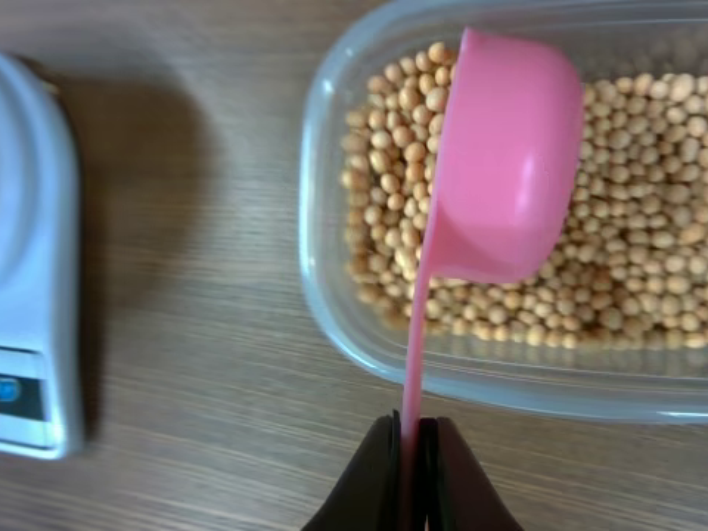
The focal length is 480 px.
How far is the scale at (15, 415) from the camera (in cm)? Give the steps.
Physical size ≈ 20.5 cm
Edge pixels: (15, 61), (15, 452)
Apparent size = 452 − 61 = 391 px
Depth = focal length × physical size / apparent size = 480 × 20.5 / 391 = 25.2 cm
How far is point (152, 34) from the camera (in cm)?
24.3
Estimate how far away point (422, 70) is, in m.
0.147
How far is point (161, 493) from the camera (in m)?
0.251
